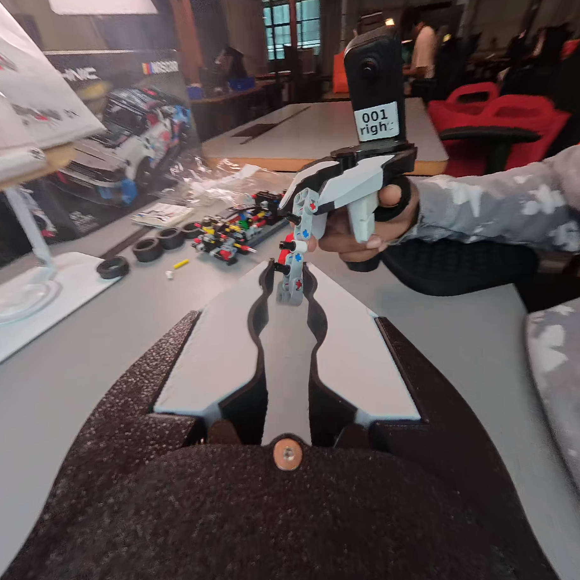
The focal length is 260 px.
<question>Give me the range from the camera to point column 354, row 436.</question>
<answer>about 0.058 m</answer>
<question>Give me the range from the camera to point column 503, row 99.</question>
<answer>about 0.748 m</answer>
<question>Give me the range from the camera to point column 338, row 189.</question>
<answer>about 0.167 m</answer>
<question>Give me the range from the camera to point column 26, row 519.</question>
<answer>about 0.175 m</answer>
